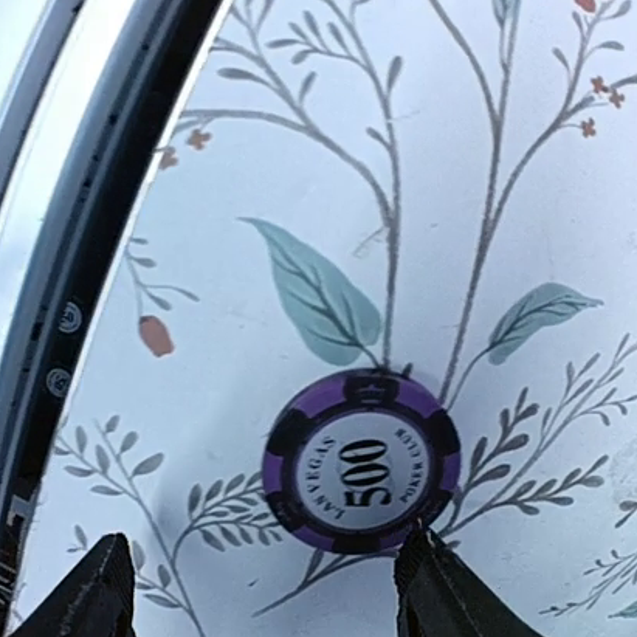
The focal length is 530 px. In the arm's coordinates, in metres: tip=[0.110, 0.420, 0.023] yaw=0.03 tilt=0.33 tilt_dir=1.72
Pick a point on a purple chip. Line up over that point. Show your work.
Purple chip: at (361, 461)
Spot straight below the gripper: (269, 523)
Gap right in the image ≈ 0.018 m
Gap up in the image ≈ 0.018 m
Image right, in the arm's axes = (cos(yaw), sin(yaw)) = (cos(0.03), sin(0.03)) = (1.000, 0.030)
Image up, in the arm's axes = (-sin(yaw), cos(yaw)) = (-0.030, 1.000)
Move = gap right × image right + gap up × image up = 0.018 × (1.000, 0.030) + 0.018 × (-0.030, 1.000) = (0.017, 0.019) m
Target = tip + move = (0.110, 0.420) + (0.017, 0.019) = (0.127, 0.439) m
Distance to move = √(0.017² + 0.019²) = 0.025 m
Lined up before moving (within 0.02 m)? 0.025 ≥ 0.02, so no
